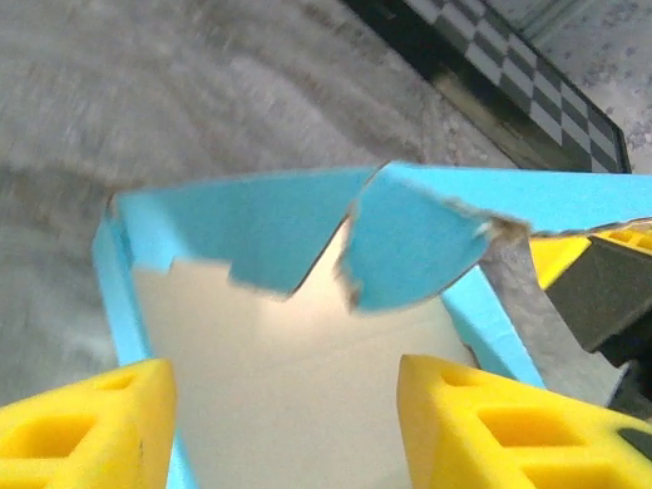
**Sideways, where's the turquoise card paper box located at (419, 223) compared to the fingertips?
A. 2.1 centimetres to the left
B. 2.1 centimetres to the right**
B. 2.1 centimetres to the right

